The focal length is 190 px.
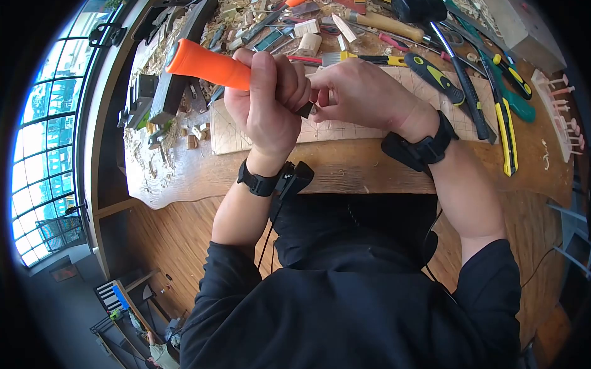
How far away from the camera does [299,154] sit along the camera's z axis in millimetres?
318

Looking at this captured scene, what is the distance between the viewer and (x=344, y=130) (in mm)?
275

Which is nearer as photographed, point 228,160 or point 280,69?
point 280,69

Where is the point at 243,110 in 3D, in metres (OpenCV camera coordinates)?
(-0.048, -0.068, 0.162)

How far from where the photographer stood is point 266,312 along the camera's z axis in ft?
0.71

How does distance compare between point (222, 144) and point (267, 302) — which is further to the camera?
point (222, 144)

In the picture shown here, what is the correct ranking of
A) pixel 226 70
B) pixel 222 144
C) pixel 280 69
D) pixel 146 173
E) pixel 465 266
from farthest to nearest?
pixel 146 173 → pixel 222 144 → pixel 465 266 → pixel 280 69 → pixel 226 70

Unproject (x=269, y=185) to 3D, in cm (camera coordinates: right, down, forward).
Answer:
(-3.5, 0.1, 26.2)

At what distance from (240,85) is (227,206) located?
20.2 centimetres

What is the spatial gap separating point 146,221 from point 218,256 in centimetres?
294.7

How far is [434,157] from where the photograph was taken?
0.576 feet

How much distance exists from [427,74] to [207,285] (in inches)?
18.28

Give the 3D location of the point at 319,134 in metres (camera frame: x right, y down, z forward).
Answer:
(0.036, -0.078, 0.289)

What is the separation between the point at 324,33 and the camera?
10.40 inches

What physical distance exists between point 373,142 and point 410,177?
8.0cm

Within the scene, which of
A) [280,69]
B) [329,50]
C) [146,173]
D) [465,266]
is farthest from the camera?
[146,173]

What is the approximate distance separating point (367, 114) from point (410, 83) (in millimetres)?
128

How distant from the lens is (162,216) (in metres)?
1.93

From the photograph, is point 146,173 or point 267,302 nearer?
point 267,302

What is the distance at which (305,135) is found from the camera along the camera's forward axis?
0.30 m

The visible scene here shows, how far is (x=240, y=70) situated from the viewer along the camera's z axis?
12.6 centimetres

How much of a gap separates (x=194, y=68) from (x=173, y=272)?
3145 mm

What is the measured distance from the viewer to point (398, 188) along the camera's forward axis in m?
0.27
